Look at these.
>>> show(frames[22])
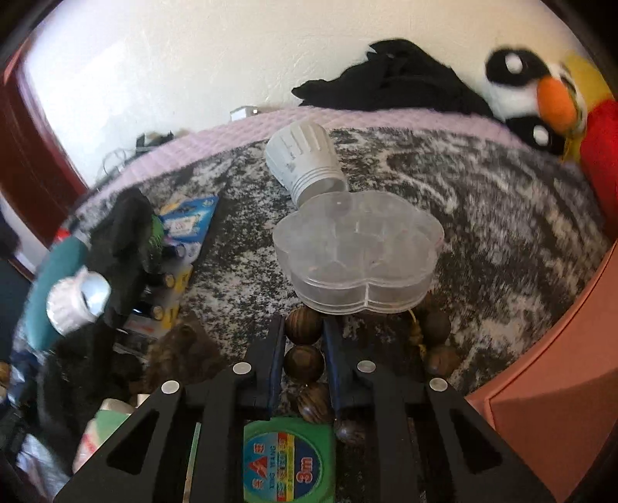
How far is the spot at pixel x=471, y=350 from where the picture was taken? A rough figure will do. In camera coordinates, the spot at pixel x=471, y=350 has a depth of 0.11 m.
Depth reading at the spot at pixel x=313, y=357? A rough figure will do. From the lens, the spot at pixel x=313, y=357 is about 0.11 m away.
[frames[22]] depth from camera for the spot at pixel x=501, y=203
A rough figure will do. The photo places the spot at pixel x=501, y=203 at a depth of 0.17 m.
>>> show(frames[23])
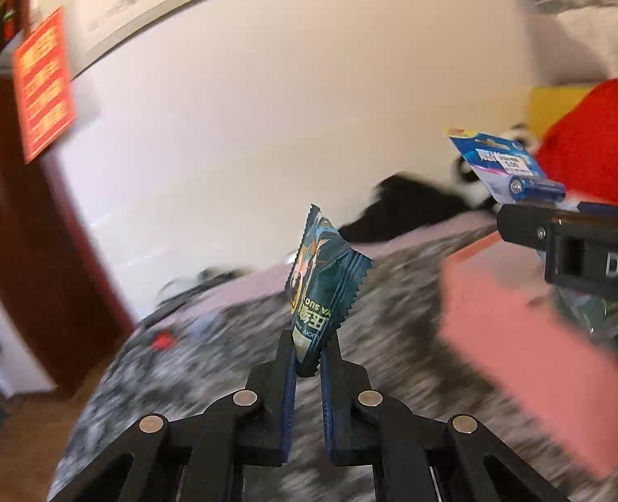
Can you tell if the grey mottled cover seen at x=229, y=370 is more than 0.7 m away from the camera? No
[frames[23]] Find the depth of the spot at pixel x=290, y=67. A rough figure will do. The spot at pixel x=290, y=67 sits 0.70 m from the camera.
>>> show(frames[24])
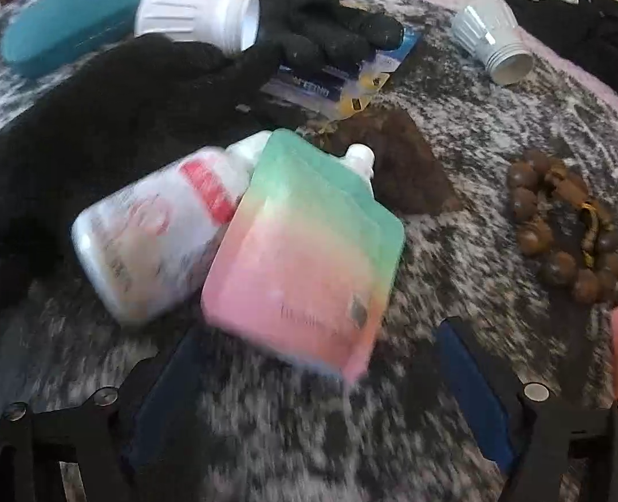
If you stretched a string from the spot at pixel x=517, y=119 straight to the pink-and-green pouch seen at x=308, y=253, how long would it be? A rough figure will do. The vector from the spot at pixel x=517, y=119 to the pink-and-green pouch seen at x=308, y=253 has a length of 0.22 m.
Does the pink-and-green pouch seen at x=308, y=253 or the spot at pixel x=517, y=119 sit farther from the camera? Depth comparison of the pink-and-green pouch seen at x=308, y=253 and the spot at pixel x=517, y=119: the farther is the spot at pixel x=517, y=119.
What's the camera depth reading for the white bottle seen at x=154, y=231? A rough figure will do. In this image, the depth of the white bottle seen at x=154, y=231 is roughly 0.10 m.
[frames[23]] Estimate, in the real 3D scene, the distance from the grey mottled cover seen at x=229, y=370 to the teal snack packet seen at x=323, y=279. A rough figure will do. The estimated distance from the teal snack packet seen at x=323, y=279 to the grey mottled cover seen at x=229, y=370 is 0.41 m.
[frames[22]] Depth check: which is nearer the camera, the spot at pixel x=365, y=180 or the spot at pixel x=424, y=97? Of the spot at pixel x=365, y=180 and the spot at pixel x=424, y=97, the lower depth value goes to the spot at pixel x=365, y=180.
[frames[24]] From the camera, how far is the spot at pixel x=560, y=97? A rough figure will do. The z-distance from the camera to the spot at pixel x=560, y=97 is 0.25 m.
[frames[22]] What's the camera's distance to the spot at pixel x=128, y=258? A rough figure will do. The spot at pixel x=128, y=258 has a depth from the camera of 0.15 m.
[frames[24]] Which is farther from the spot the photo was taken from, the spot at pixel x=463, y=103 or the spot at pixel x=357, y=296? Of the spot at pixel x=463, y=103 and the spot at pixel x=357, y=296, the more remote from the camera is the spot at pixel x=463, y=103.
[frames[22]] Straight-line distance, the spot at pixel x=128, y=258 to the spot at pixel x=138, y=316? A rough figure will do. As the crow flies, the spot at pixel x=128, y=258 to the spot at pixel x=138, y=316 is 0.05 m.
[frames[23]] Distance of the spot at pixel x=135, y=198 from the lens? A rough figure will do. The spot at pixel x=135, y=198 has a depth from the camera of 0.81 m.
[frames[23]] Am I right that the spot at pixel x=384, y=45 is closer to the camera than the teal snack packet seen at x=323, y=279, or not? No
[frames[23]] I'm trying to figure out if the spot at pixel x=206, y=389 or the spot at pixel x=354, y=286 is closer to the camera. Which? Between the spot at pixel x=206, y=389 and the spot at pixel x=354, y=286, the one more in the foreground is the spot at pixel x=354, y=286.
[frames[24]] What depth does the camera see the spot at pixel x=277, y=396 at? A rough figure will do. The spot at pixel x=277, y=396 sits 0.12 m from the camera.
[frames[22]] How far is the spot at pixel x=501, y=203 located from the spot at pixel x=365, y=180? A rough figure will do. The real-world distance between the spot at pixel x=501, y=203 and the spot at pixel x=365, y=180 is approximately 0.14 m.
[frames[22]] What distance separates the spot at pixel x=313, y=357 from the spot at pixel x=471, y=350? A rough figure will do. A straight line from the spot at pixel x=313, y=357 to the spot at pixel x=471, y=350 would be 0.10 m long.
